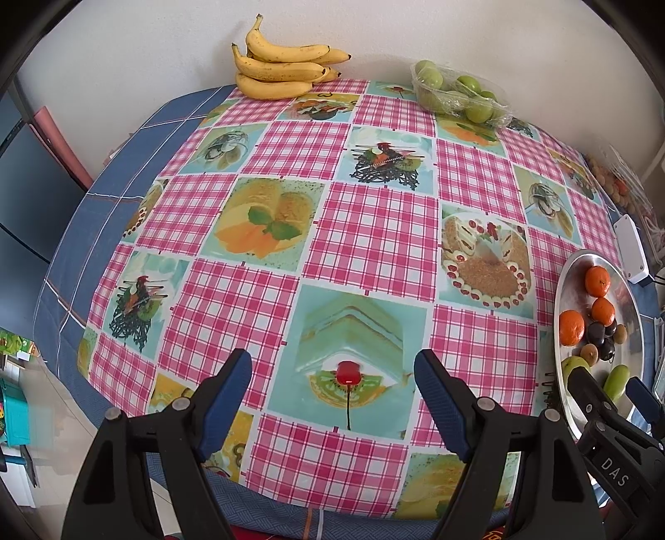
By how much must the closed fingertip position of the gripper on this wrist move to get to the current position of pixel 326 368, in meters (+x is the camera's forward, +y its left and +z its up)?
(0.069, 0.004, -0.032)

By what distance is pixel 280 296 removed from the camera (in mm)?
227

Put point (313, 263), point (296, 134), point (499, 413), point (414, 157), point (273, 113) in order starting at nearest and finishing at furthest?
point (499, 413), point (313, 263), point (414, 157), point (296, 134), point (273, 113)

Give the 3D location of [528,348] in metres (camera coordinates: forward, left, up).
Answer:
(0.189, -0.193, -0.061)

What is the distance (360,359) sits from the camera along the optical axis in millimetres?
201

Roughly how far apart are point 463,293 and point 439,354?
6.2 cm

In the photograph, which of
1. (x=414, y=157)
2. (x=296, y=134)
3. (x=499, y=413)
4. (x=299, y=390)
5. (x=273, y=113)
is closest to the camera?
(x=499, y=413)

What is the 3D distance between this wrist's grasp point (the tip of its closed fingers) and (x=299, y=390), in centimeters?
8.5

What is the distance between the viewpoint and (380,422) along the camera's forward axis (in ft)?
0.587

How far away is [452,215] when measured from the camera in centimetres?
24.9

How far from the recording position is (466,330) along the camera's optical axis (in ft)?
0.665

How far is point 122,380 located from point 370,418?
26.5 cm

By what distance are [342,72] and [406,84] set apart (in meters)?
0.132

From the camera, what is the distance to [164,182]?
0.309 m

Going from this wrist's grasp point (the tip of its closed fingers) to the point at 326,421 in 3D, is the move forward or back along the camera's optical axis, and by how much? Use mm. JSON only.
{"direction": "forward", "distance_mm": 51}

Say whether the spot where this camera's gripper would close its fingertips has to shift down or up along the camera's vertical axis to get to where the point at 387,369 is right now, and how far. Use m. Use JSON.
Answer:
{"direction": "down", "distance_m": 0.033}

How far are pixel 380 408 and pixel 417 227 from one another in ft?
0.579

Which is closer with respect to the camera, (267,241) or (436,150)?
(267,241)

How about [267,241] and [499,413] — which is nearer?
[499,413]

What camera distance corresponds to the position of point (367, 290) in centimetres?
22.4

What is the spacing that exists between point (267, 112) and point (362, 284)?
0.348 metres

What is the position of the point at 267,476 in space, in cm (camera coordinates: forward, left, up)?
(16.2, 5.2, -15.7)

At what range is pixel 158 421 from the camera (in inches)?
2.34

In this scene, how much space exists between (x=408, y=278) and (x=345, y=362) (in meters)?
0.094

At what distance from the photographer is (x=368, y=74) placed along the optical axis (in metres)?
0.381

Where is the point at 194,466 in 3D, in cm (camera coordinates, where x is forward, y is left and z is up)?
(4.6, 3.5, -4.6)

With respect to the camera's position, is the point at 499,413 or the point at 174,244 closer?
the point at 499,413
